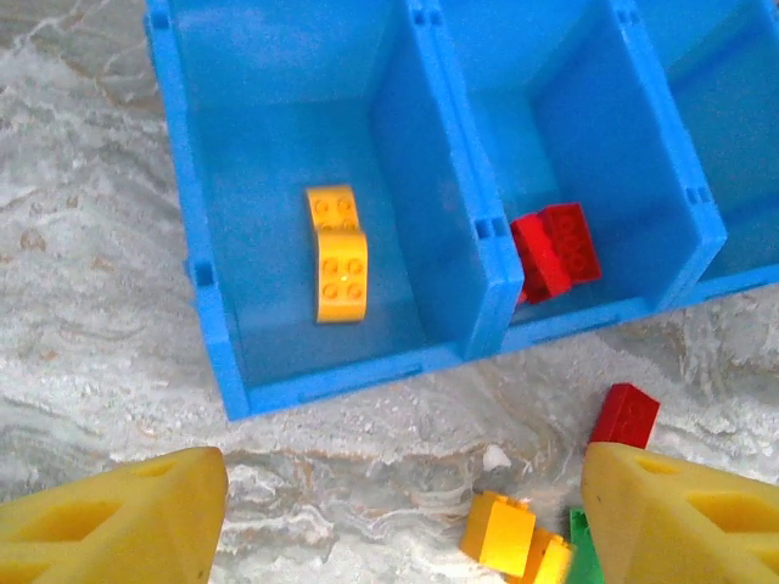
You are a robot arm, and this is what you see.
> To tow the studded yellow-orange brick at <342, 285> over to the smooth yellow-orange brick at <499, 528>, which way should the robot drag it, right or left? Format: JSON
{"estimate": "right"}
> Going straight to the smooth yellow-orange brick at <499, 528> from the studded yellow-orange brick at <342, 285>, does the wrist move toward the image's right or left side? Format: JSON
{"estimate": "right"}
